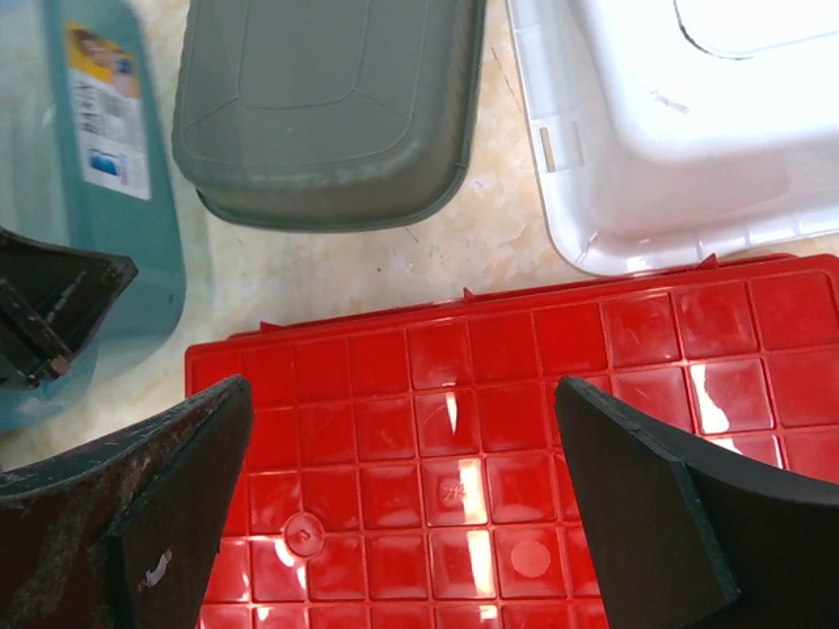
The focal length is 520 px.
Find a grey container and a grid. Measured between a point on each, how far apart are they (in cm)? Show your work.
Grey container: pixel (324, 112), depth ~ 37.6 cm
Grid: pixel (403, 498), depth ~ 30.3 cm
Offset across the image ~ 26.5 cm
Depth offset = 37.6 - 30.3 = 7.3 cm
Distance = sqrt(offset across the image**2 + depth offset**2) = sqrt(26.5**2 + 7.3**2) = 27.5 cm
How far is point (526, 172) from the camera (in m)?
0.40
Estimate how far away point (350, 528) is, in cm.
30.8
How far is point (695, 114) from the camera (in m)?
0.23
